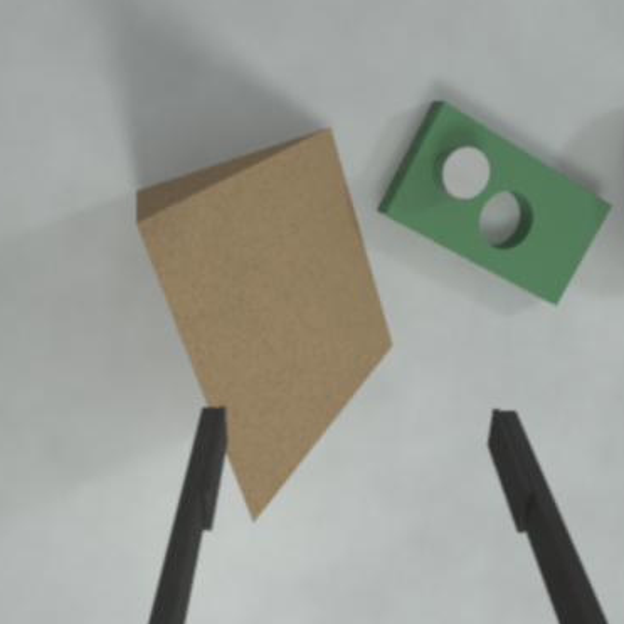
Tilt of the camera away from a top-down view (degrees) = 21
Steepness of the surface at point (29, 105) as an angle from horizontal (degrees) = 0
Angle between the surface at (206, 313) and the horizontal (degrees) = 47
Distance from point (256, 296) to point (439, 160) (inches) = 3.5
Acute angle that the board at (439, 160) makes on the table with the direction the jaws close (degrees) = 27
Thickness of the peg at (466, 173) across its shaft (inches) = 0.7
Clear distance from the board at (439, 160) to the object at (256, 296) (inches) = 0.3
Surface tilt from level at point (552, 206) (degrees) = 0
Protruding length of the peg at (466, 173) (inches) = 0.4
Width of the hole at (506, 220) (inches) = 0.9
